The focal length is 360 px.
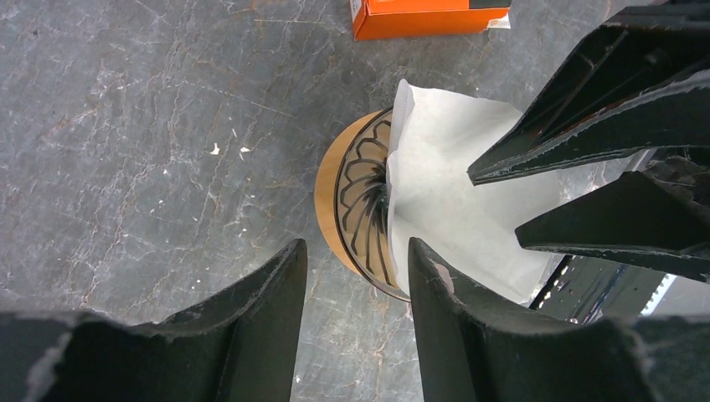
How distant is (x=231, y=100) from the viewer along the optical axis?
1.055 feet

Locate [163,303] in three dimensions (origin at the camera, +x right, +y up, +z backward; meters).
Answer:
(-0.175, -0.090, -0.318)

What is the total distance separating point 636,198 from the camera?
5.94 inches

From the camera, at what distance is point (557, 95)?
0.15 meters

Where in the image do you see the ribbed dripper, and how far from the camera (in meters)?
(365, 201), 0.182 meters

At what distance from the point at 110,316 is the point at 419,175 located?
0.991 ft

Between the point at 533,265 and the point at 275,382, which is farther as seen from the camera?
the point at 533,265

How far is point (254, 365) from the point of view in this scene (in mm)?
75

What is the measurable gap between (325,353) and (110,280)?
0.20 meters

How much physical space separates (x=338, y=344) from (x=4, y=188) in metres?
0.31

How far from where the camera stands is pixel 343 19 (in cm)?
33.7

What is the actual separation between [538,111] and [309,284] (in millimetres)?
253

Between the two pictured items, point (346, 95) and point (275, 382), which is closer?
point (275, 382)

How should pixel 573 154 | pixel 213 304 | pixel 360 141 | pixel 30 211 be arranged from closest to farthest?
pixel 213 304, pixel 573 154, pixel 360 141, pixel 30 211

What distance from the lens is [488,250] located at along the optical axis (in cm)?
18.2

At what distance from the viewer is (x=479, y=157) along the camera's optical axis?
0.568 ft

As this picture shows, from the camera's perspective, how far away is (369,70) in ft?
1.13

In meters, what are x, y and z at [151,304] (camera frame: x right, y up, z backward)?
(-0.185, -0.090, -0.316)
